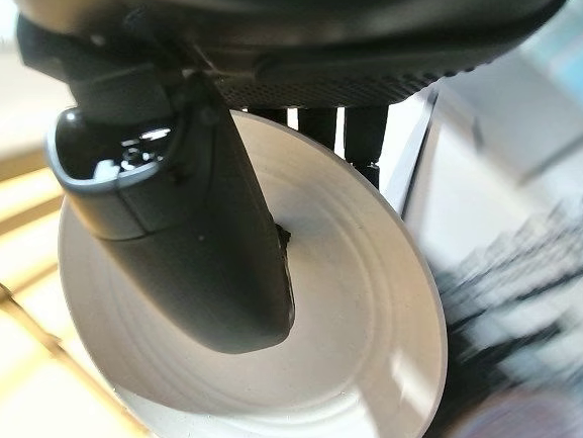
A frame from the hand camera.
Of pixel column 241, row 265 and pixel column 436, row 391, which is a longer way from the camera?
Pixel column 436, row 391.
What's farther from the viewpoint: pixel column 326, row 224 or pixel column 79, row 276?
Pixel column 79, row 276.
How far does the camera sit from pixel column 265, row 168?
116 millimetres.
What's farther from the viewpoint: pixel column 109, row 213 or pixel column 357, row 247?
Pixel column 357, row 247.
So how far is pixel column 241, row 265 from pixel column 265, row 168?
55 millimetres.
